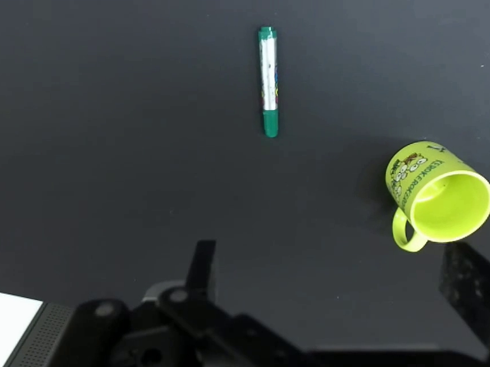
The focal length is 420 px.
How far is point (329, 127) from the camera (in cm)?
49.8
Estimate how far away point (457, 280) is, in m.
0.15
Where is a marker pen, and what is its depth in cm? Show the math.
Pixel: (269, 82)
Edges: (267, 26), (270, 137)
Span in the image = sqrt((270 - 267)^2 + (137 - 26)^2) = 111 px
Physical span: about 11.9 cm
Distance = focal length * physical span / span in the image = 420 * 11.9 / 111 = 45.0 cm
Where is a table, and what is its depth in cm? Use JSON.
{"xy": [86, 171], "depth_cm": 51.9}
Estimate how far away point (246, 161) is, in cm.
51.6
